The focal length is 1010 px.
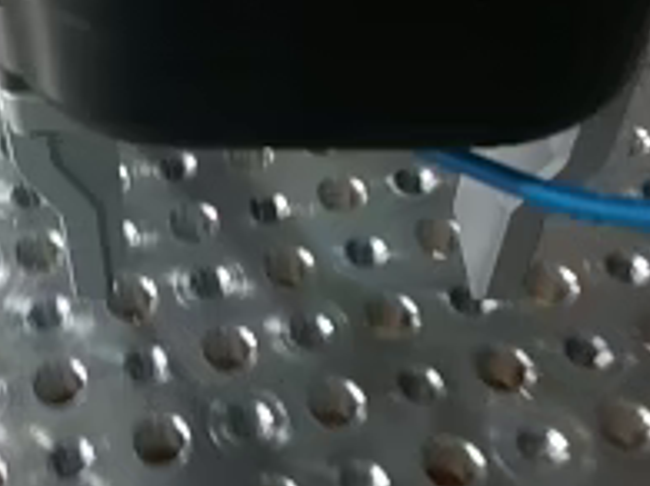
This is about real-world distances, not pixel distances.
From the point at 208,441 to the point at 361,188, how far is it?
5.9 centimetres

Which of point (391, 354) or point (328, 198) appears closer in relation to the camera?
point (391, 354)

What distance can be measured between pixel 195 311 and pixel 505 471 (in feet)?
0.185

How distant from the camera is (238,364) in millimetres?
167

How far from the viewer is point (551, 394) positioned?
6.60 inches

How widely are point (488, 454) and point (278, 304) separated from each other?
0.042 m

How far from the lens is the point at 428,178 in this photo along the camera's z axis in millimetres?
195

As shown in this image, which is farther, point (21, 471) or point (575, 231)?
point (575, 231)

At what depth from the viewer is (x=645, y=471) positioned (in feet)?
0.527

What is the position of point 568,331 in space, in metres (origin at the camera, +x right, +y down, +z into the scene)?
(0.040, 0.015, 0.175)

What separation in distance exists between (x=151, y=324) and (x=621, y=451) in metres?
0.077

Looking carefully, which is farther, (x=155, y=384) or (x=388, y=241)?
(x=388, y=241)

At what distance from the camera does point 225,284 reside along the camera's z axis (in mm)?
177

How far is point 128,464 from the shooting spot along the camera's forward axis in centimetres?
15.5

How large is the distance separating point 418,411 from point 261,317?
30 millimetres

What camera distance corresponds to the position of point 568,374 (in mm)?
170

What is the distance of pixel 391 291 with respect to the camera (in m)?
0.178

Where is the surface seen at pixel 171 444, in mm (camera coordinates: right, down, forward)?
(-24, 32, 158)

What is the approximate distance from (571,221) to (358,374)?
0.171 ft

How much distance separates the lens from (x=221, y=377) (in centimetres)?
16.5

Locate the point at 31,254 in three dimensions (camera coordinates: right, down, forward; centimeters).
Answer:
(-5.3, 0.2, 17.9)
